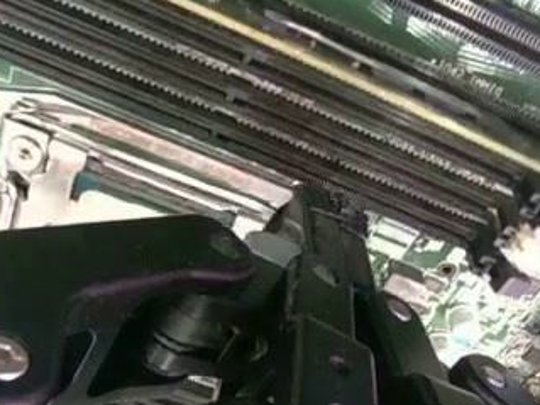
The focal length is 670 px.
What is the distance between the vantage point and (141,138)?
0.166 m

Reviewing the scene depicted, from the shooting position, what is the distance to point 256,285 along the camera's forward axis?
0.113 metres

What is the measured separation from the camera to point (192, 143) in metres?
0.167

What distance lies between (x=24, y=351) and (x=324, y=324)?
0.044 m

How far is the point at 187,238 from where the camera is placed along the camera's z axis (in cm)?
10.6

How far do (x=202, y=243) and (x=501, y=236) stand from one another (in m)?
0.085

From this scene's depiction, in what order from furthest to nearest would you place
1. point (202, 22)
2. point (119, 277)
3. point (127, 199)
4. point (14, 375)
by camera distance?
point (127, 199) > point (202, 22) > point (119, 277) > point (14, 375)

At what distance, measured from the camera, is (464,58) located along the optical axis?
15.1 centimetres

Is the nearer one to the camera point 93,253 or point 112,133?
point 93,253

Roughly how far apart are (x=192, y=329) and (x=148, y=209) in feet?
0.238

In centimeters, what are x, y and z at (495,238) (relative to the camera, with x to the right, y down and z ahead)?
(5.5, 0.9, 16.4)

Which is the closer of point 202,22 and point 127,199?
point 202,22

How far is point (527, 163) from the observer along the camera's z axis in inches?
6.07

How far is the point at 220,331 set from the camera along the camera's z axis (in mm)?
107

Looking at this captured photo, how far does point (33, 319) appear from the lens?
75 millimetres

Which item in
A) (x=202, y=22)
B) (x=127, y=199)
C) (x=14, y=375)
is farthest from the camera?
(x=127, y=199)

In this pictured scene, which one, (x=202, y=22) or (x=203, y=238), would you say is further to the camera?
(x=202, y=22)

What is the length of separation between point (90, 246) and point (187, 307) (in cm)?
1.9

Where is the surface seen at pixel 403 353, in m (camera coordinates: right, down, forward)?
(0.022, 0.025, 0.108)

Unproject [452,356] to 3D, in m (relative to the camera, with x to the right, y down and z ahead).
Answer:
(0.054, 0.046, 0.196)

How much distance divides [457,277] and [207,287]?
10.4cm

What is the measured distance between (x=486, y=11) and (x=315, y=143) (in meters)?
0.048

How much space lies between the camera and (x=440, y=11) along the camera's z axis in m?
0.135
